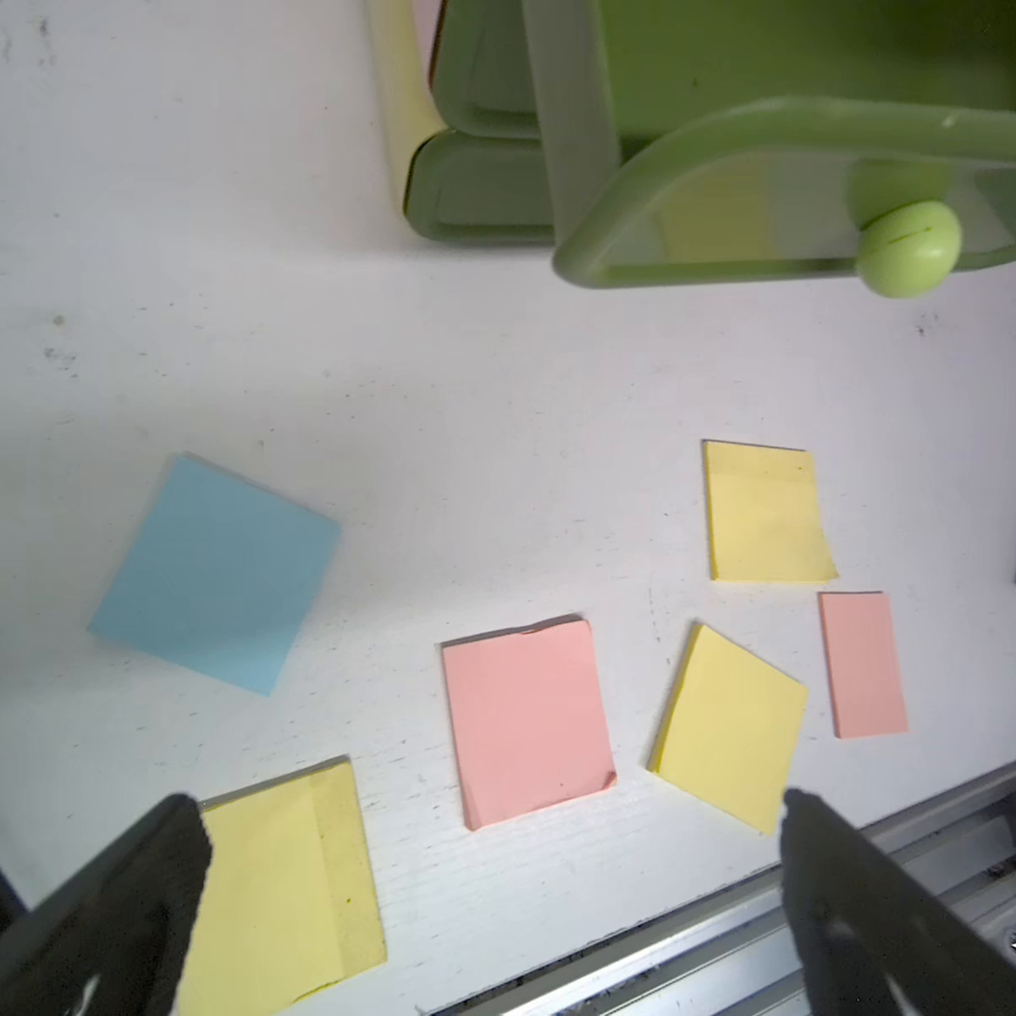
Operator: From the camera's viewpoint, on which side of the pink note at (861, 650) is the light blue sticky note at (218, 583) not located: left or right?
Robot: right
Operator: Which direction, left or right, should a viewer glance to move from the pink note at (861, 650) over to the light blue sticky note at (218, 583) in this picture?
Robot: left
